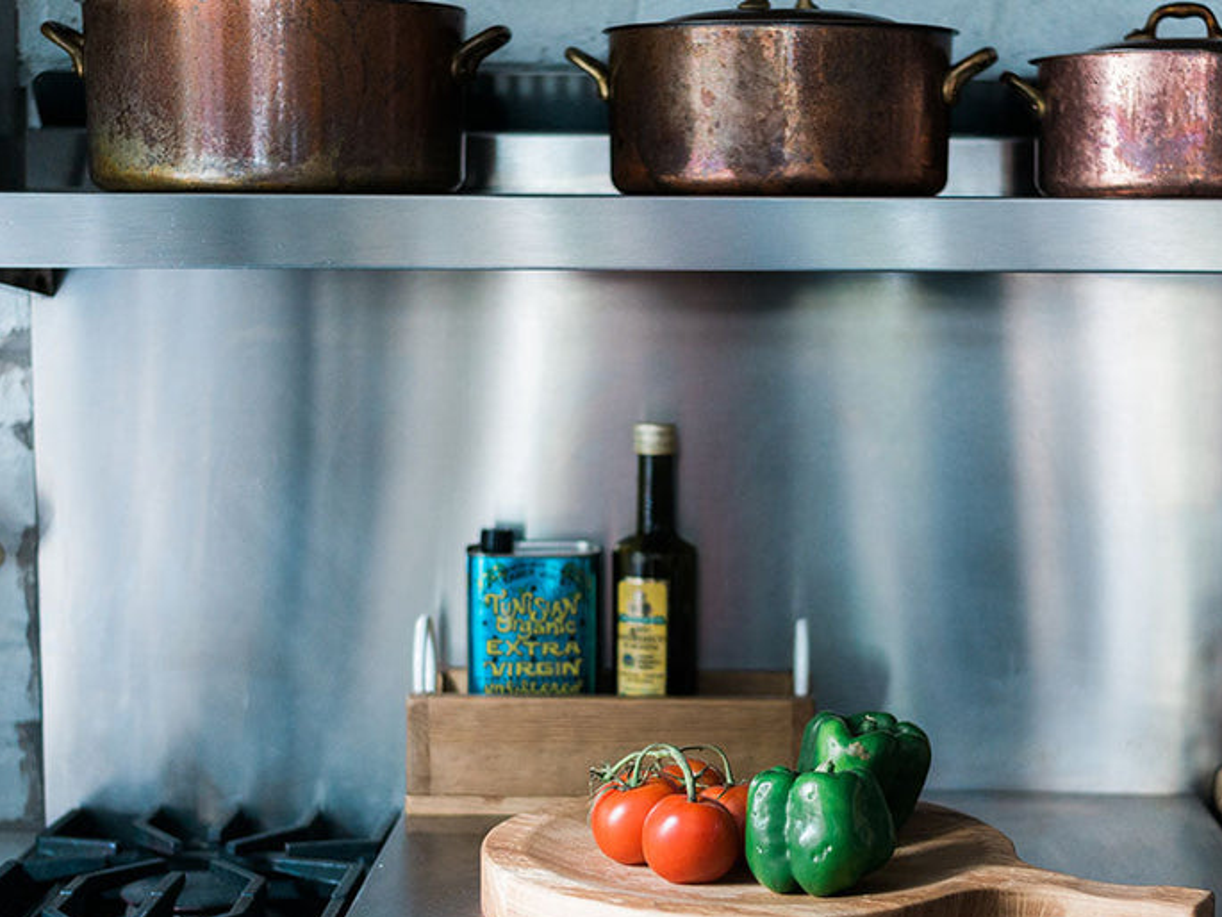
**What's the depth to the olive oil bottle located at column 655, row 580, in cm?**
207.1 cm

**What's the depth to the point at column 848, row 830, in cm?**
176.4 cm

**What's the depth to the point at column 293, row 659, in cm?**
217.0 cm

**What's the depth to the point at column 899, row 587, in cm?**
216.4 cm

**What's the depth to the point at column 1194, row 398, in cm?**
214.1 cm

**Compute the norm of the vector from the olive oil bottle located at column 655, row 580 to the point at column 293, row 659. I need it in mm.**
297 mm

